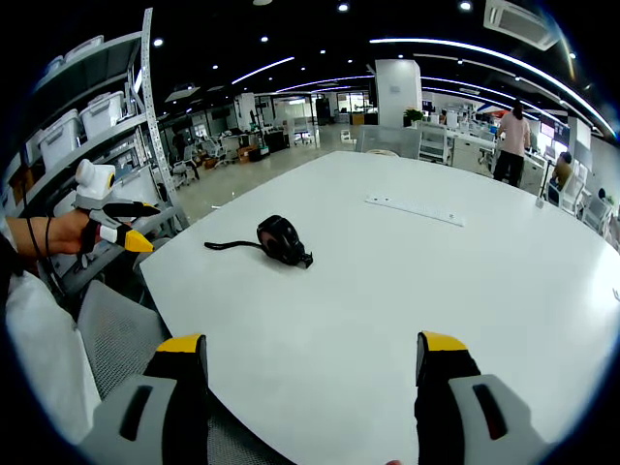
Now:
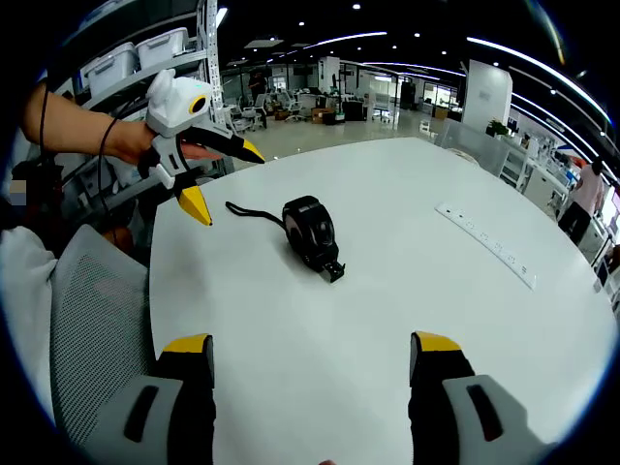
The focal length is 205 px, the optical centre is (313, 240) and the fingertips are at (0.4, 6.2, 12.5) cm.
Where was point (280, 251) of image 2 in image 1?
[261, 262]
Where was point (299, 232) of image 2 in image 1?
[275, 240]
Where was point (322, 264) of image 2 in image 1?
[296, 258]
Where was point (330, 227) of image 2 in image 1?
[294, 230]
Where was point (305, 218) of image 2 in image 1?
[276, 229]
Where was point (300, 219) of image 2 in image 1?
[273, 231]
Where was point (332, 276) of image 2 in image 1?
[306, 264]
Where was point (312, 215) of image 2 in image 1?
[280, 226]
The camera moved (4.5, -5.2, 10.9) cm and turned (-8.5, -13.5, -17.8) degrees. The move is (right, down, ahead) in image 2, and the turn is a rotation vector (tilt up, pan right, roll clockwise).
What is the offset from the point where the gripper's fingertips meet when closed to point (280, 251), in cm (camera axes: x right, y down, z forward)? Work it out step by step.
Match in image 1: (261, 262)
Lens distortion: small
Without the rotation = (261, 262) rotated by (8.5, 13.5, 17.8) degrees = (310, 223)
Shift in x = 310 - 280 = 30 px
Pixels from centre = 310 - 313 = -3 px
Depth = (focal length * move right - pixels from centre * move ahead) / shift = (205 * 4.5 - (-3) * 10.9) / 30 = (922.5 - (-32.7)) / 30 = 955.2 / 30 = 31.8 cm
Right of the camera = (x - centre x) * depth / focal length = (280 - 313) * 31.8 / 205 = -5.1 cm
Down from the camera = (y - centre y) * depth / focal length = (251 - 240) * 31.8 / 205 = 1.7 cm
From the fingertips = (right, down, depth) - fingertips = (-5.1, 1.7, 31.8) - (0.4, 6.2, 12.5) = (-5.5, -4.5, 19.3) cm
Would closing now pinch that exact spot? no
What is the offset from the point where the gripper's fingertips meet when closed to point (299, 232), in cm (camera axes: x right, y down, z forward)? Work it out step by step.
Match in image 1: (275, 240)
Lens distortion: too large to triangulate
Depth ≈ 26.1 cm
Right of the camera = (x - centre x) * depth / focal length = (299 - 313) * 26.1 / 205 = -1.8 cm
Down from the camera = (y - centre y) * depth / focal length = (232 - 240) * 26.1 / 205 = -1.0 cm
From the fingertips = (right, down, depth) - fingertips = (-1.8, -1.0, 26.1) - (0.4, 6.2, 12.5) = (-2.2, -7.2, 13.6) cm
Would closing now pinch that exact spot? no
